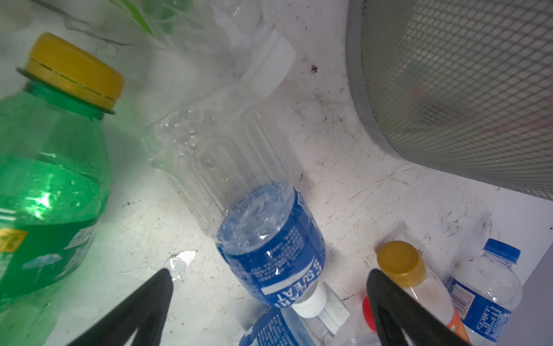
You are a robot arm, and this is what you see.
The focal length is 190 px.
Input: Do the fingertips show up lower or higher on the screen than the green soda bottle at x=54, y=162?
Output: Lower.
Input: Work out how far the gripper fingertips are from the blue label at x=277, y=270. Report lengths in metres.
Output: About 0.014 m.
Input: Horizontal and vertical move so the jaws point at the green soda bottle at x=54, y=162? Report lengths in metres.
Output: Left by 0.088 m / up by 0.054 m.
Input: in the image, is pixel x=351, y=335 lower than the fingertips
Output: Yes.
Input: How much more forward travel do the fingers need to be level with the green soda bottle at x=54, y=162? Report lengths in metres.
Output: About 0.012 m.
